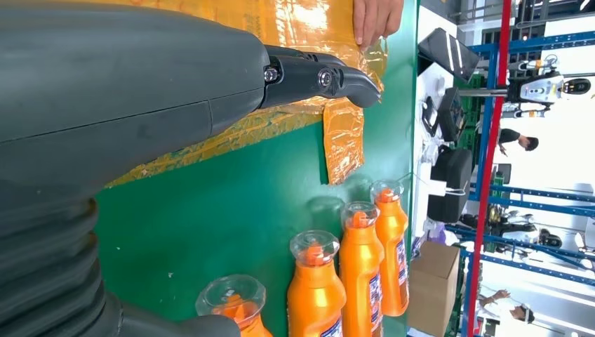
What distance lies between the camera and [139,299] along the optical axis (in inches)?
8.85

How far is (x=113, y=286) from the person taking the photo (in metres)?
0.207

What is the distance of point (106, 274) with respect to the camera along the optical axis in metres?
0.203
